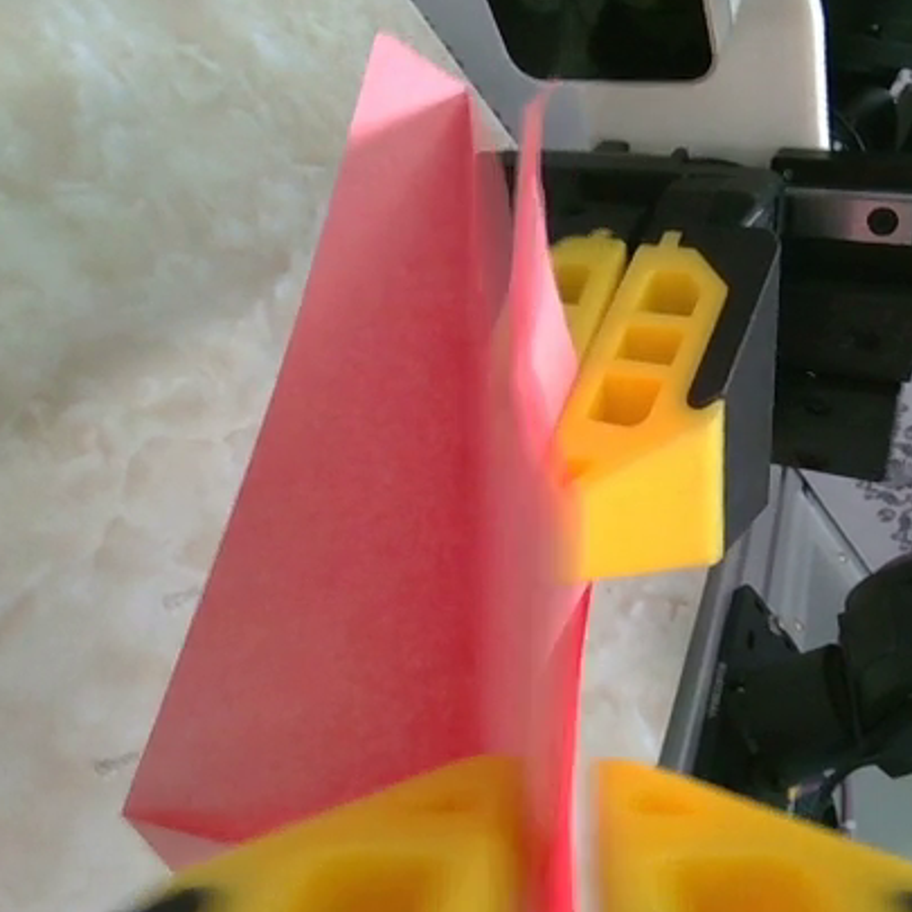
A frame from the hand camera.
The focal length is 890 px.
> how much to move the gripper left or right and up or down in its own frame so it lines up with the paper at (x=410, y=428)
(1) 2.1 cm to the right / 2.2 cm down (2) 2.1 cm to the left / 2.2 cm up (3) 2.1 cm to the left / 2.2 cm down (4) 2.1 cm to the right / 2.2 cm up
2
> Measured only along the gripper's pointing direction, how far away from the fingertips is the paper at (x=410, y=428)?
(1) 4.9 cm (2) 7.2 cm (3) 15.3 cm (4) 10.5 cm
1
